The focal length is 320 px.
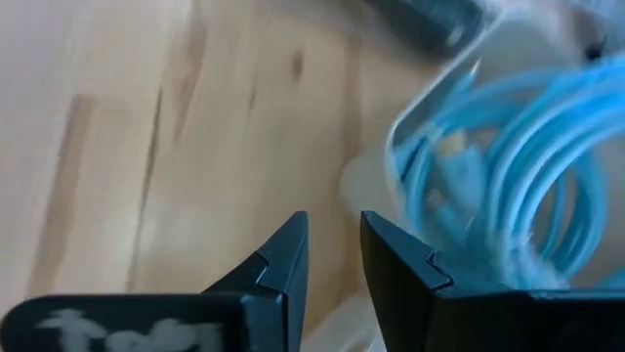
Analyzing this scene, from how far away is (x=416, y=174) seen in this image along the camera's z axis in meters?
0.186

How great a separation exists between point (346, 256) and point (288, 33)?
0.155m

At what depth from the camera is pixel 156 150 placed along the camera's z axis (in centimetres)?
18.3

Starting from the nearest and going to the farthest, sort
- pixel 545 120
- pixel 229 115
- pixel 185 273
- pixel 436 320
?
pixel 436 320 < pixel 545 120 < pixel 185 273 < pixel 229 115

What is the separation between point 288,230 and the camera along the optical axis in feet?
0.296

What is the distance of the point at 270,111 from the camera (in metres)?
0.206

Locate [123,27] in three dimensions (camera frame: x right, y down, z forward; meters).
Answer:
(-0.114, -0.090, 0.192)

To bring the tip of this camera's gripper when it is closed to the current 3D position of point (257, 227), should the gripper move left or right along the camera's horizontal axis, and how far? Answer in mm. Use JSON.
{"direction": "left", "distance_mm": 42}

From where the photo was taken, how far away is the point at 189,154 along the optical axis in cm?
18.8

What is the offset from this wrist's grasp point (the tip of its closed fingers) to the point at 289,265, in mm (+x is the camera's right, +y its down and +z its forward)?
(-15, 1, -40)

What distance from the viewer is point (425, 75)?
0.807ft

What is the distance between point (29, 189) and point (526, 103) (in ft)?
0.859

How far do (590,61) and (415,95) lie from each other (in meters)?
0.195

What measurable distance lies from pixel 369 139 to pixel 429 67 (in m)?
0.083

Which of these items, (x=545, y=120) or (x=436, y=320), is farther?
(x=545, y=120)

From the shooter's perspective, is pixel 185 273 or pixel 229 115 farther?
pixel 229 115

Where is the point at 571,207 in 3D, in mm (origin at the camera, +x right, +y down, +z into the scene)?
(163, 20, 198)

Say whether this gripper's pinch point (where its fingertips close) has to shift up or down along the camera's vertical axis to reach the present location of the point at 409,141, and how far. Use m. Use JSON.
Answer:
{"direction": "up", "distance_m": 0.038}

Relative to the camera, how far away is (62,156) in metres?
0.170

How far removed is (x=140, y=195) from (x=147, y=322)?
0.523ft

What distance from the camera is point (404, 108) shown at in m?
0.235

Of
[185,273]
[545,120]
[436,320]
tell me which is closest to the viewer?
[436,320]

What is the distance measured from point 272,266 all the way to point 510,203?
5.40 inches

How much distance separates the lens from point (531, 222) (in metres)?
0.155

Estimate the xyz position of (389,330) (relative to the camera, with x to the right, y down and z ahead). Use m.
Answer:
(0.021, 0.041, 0.085)

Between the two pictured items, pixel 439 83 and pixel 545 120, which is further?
pixel 439 83

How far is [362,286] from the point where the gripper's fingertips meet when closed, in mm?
105
